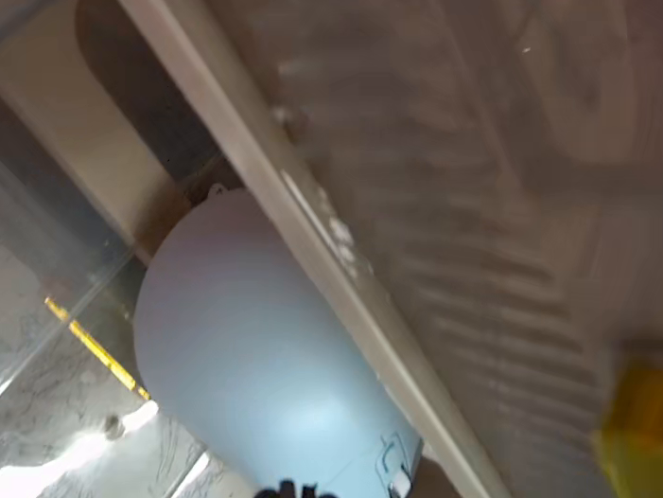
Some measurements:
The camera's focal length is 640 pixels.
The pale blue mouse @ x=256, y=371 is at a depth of 0.146 m.
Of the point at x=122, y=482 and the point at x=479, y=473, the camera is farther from the point at x=122, y=482.
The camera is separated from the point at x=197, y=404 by 0.152 m.
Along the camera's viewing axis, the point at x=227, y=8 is 0.074 m out.
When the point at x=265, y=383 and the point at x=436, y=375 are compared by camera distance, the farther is the point at x=265, y=383.
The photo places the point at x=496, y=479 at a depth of 0.131 m.
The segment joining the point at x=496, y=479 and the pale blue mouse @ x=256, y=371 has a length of 0.053 m.
